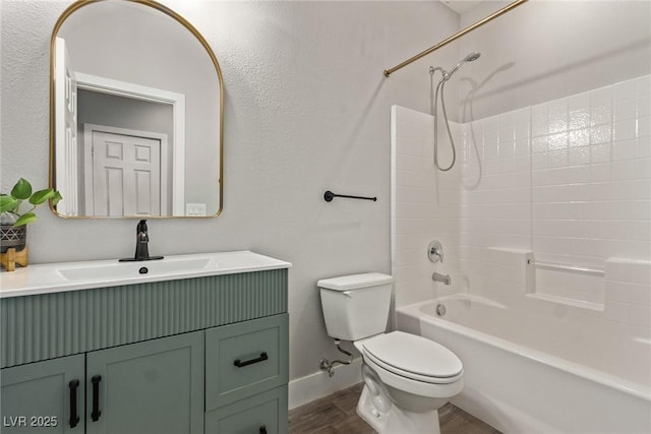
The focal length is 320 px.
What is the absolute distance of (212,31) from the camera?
1.56 metres

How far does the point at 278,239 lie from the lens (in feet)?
5.76

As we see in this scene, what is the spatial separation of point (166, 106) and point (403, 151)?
1508 mm

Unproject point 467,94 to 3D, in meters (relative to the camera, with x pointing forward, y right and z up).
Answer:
(2.66, 1.18, 1.03)

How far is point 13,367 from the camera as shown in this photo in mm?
847

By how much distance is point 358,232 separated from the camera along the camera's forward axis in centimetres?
208

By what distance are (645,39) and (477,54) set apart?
0.86m

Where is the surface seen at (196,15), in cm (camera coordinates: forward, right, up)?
(152, -61, 96)

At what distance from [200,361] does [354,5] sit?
218 cm

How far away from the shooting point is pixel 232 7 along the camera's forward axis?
1.60m

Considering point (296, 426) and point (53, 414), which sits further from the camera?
point (296, 426)

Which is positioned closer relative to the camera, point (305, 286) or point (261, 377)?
point (261, 377)

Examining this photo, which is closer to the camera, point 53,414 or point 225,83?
point 53,414

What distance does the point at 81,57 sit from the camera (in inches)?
50.8

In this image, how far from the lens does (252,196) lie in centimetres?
167

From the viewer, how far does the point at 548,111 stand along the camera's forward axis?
214 centimetres

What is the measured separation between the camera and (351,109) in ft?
6.70

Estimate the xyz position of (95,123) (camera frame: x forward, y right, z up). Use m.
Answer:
(1.32, -0.95, 0.39)

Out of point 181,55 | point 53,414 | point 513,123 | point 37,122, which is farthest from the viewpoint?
point 513,123

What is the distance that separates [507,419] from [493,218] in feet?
4.49

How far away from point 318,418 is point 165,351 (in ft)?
3.42

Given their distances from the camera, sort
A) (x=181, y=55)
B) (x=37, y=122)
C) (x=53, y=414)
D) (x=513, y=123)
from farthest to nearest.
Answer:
(x=513, y=123), (x=181, y=55), (x=37, y=122), (x=53, y=414)

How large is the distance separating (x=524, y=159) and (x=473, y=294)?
42.3 inches
